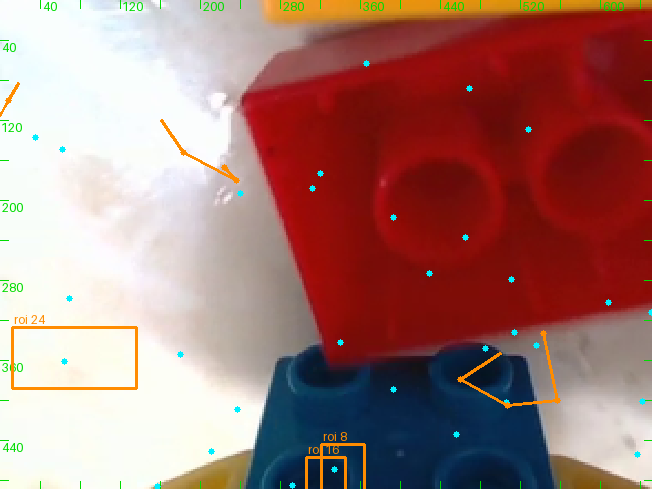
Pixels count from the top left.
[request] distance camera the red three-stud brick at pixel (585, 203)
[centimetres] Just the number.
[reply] 6.5
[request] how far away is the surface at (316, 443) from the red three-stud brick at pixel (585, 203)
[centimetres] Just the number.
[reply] 3.9
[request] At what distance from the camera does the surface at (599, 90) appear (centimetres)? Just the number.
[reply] 6.1
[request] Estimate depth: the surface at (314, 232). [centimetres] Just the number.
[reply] 6.9
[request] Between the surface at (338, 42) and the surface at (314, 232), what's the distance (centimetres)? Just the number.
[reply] 2.3
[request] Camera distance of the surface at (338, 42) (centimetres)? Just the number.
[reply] 7.6
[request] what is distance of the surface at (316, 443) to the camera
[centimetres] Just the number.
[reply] 7.6
